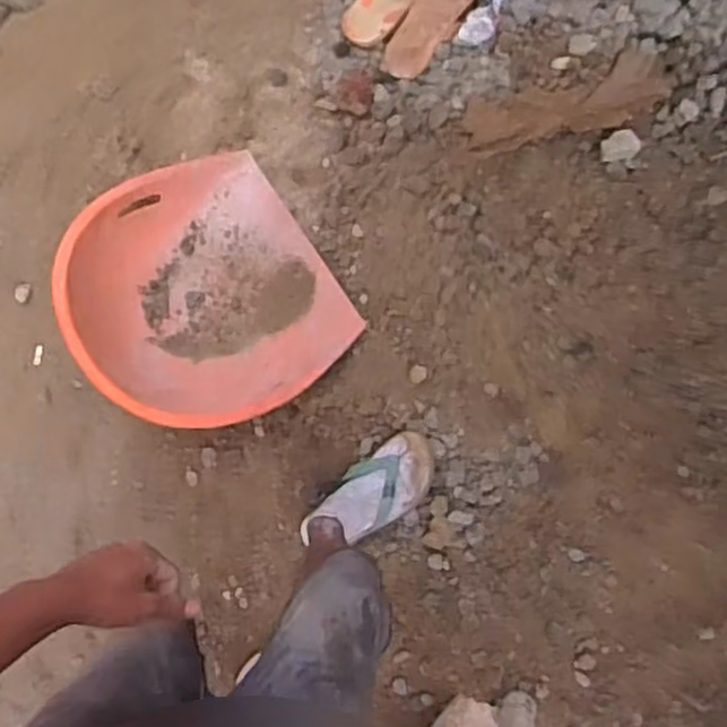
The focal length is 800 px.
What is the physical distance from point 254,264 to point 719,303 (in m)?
0.745

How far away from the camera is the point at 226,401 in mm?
1317

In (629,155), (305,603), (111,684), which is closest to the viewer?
(111,684)

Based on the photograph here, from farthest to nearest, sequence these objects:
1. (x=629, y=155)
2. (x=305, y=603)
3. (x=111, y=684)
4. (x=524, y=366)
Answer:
(x=524, y=366), (x=629, y=155), (x=305, y=603), (x=111, y=684)

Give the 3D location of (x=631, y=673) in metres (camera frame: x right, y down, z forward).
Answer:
(0.437, 0.507, 1.277)

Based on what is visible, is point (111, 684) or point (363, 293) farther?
point (363, 293)

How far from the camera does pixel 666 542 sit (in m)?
1.310

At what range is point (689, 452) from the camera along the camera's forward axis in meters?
1.313

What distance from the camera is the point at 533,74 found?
4.027ft

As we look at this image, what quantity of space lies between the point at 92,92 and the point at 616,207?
0.914 metres

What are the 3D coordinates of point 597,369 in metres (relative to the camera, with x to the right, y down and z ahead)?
(0.390, 0.013, 1.347)

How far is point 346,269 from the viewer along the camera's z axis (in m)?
1.382

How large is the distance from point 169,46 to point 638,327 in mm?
925

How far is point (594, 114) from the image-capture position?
1.218 meters

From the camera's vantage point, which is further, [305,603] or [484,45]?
[484,45]

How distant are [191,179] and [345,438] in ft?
1.678

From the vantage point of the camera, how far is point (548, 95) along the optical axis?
1.224 metres

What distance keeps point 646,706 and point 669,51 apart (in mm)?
1001

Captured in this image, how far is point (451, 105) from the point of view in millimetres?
1293

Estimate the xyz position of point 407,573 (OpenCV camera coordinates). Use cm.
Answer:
(7.4, 35.4, 131.6)

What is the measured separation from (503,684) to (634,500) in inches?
14.59

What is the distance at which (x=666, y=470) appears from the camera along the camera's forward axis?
1323mm
